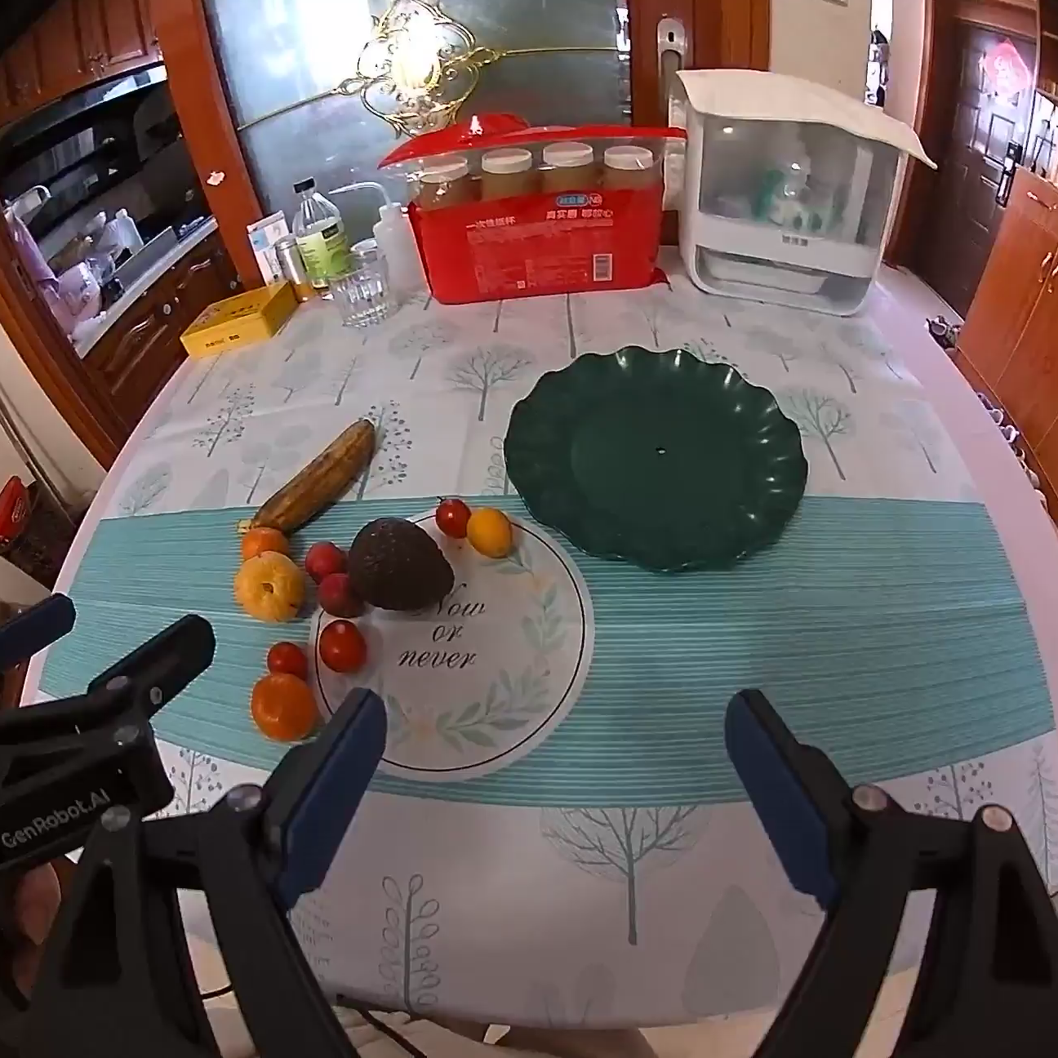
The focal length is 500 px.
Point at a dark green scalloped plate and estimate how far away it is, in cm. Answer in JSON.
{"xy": [660, 463], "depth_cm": 38.8}
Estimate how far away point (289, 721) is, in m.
0.271
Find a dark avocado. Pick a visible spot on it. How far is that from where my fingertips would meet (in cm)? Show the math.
Where the fingertips would meet: at (559, 695), depth ≈ 12.9 cm
Dark avocado: at (401, 569), depth ≈ 30.8 cm
Ahead = object depth - fingertip depth = 30.8 - 12.9 = 17.9 cm
Right of the fingertips ≈ -10.0 cm
Down from the fingertips ≈ -2.9 cm
Total distance = √(ahead² + right² + down²) = √(17.9² + (-10.0)² + (-2.9)²) = 20.7 cm
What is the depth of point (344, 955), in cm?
21.4
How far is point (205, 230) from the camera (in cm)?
122.6
